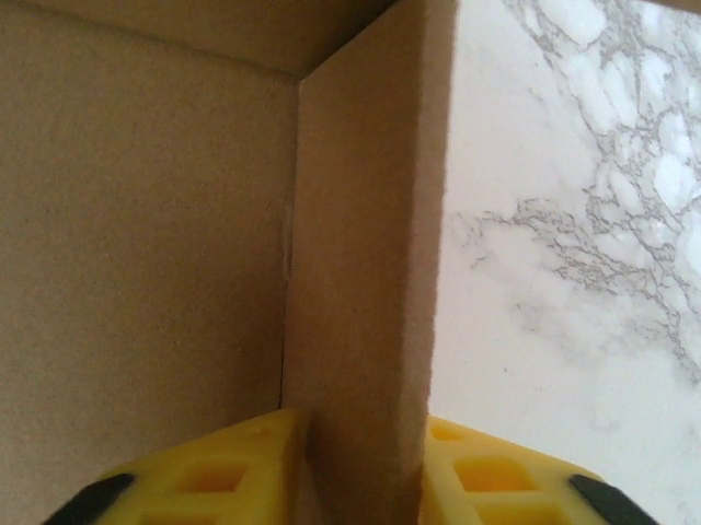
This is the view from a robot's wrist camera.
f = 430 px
- how far away is the spot at x=464, y=264 from the camera in this shot
I need it in m. Answer in JSON.
- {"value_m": 0.137}
- Of the two, the spot at x=221, y=211 and the spot at x=434, y=176, which one is farther back? Answer in JSON.
- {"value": "spot at x=221, y=211"}
- Work out whether the spot at x=59, y=234 or the spot at x=520, y=276 is the more distant one. Answer in JSON.
- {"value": "spot at x=520, y=276"}
- Let me know whether the spot at x=507, y=426 is farther from the camera than 0.3 metres. Answer in JSON.
- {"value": false}
- Checking: how far is the spot at x=8, y=198 from my camera right now, in m? Answer in JSON.
- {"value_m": 0.083}
- Tell me how far it is between the spot at x=59, y=234 and the spot at x=507, y=426. I need it in m. Answer in JSON.
- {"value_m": 0.146}
